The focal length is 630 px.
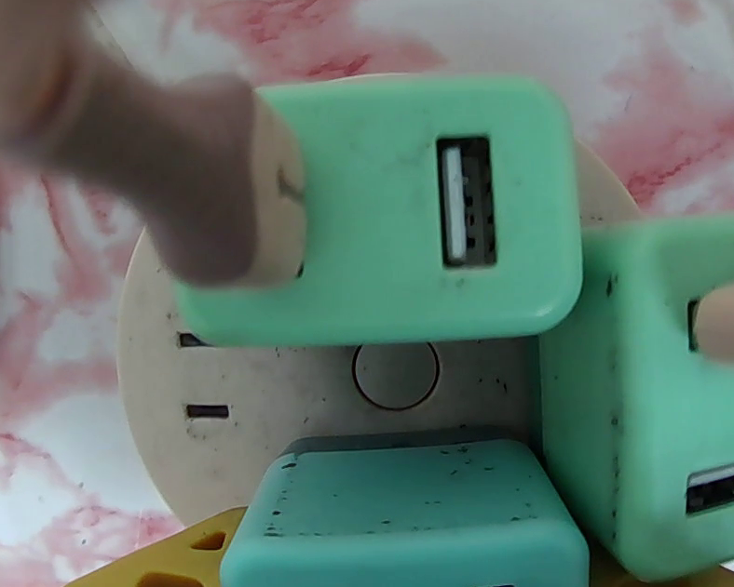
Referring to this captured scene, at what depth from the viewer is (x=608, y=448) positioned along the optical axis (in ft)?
0.20

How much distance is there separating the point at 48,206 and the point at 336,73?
76 millimetres

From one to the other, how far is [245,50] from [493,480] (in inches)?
4.15

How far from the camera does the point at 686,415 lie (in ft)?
0.18

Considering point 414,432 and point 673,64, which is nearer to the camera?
point 414,432

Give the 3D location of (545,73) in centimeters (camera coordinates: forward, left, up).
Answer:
(12.8, -3.9, 4.8)

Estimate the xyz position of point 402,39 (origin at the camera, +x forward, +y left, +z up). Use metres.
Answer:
(0.130, -0.007, 0.055)

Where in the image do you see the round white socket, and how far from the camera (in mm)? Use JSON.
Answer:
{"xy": [150, 353], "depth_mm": 97}

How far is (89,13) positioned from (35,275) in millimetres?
66

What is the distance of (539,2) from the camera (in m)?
0.13

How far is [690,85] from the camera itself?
126 mm

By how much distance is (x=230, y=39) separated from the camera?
13.2 cm

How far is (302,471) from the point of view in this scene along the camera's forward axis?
8.3 cm

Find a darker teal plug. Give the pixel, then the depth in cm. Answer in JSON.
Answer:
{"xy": [387, 502], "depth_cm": 7.0}

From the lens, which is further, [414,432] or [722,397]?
[414,432]

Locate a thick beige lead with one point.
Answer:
(109, 82)

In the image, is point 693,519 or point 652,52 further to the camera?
point 652,52

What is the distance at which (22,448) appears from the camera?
14.0cm

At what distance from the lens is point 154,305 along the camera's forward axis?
9.6 centimetres
